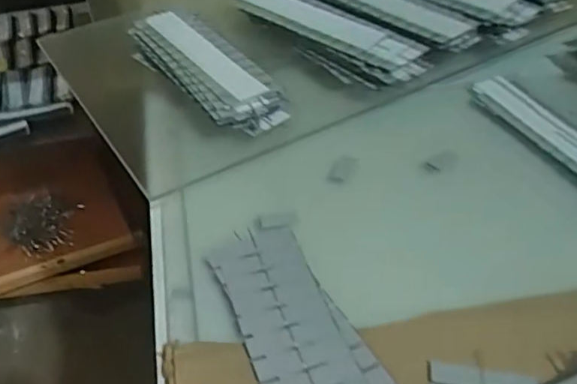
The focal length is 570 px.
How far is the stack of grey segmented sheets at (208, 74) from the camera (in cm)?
37.6
